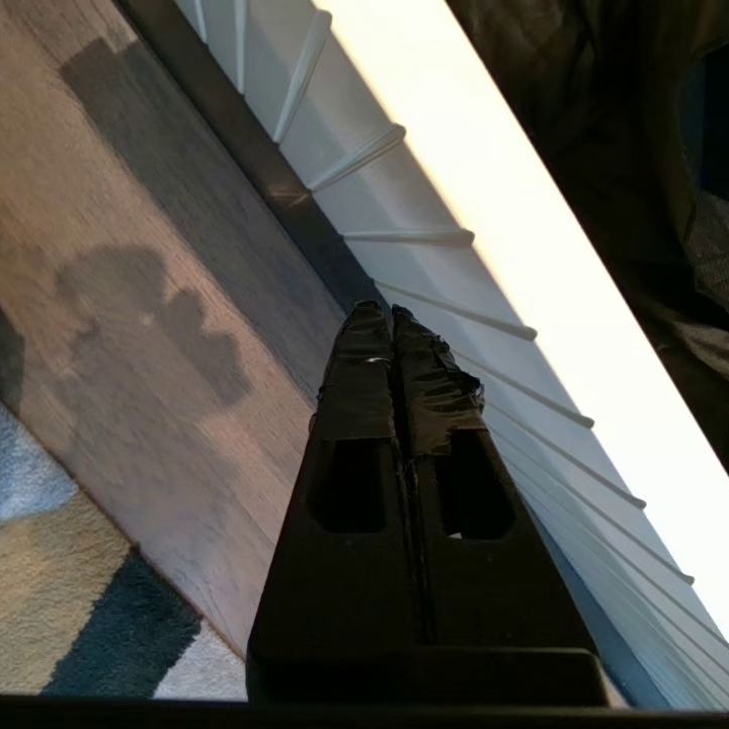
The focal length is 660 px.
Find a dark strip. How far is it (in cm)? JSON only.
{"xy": [136, 636], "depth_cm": 55.0}
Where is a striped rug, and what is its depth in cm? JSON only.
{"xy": [77, 626], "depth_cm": 54.2}
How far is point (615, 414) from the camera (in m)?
0.127
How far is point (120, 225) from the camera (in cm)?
49.0
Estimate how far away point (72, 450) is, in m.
0.517
